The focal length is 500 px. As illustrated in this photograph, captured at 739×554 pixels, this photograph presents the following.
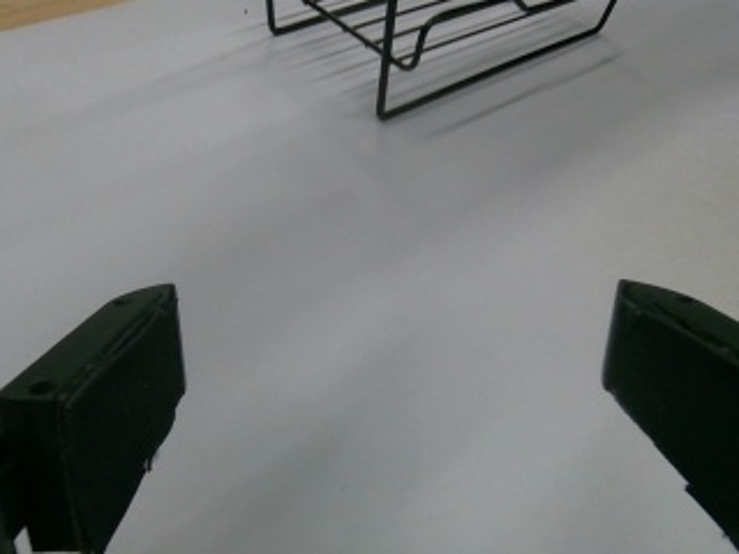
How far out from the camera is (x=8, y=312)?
0.172 metres

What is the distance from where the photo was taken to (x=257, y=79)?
0.276 meters

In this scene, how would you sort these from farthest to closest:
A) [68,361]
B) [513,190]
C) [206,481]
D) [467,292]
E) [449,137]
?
[449,137]
[513,190]
[467,292]
[206,481]
[68,361]

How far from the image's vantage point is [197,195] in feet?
0.712

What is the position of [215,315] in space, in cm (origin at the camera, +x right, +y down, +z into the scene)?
(-5.6, 1.4, 18.0)

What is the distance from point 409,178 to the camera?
0.776ft

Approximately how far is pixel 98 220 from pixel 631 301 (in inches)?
7.76

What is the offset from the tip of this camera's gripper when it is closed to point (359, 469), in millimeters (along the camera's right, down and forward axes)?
(-7, 51, 38)

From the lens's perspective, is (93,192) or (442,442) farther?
(93,192)

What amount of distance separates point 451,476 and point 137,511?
9.2 centimetres

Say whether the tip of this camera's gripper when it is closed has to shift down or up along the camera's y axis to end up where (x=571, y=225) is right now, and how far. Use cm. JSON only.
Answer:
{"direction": "up", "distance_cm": 3.1}

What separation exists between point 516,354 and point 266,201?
0.394 feet

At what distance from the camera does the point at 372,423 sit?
0.161 meters

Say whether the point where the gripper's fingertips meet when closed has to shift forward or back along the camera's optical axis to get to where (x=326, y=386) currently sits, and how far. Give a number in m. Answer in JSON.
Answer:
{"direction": "forward", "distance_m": 0.054}

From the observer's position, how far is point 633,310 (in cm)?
8.5

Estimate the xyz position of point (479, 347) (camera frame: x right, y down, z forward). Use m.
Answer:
(0.039, 0.025, 0.183)

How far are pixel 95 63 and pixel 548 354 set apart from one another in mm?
278

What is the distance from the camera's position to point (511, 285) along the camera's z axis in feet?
0.665

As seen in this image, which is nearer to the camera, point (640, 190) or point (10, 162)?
point (10, 162)

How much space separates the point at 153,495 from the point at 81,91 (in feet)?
0.711

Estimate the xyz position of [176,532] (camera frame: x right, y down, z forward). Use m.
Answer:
(-0.054, 0.071, 0.136)

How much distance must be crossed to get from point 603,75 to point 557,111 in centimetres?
5.9

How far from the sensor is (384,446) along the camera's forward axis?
0.157 m

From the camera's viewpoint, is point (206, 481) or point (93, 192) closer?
point (206, 481)

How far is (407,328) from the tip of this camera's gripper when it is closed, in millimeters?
73

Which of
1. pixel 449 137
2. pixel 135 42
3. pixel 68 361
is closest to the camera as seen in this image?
pixel 68 361

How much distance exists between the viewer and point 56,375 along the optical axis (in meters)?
0.062
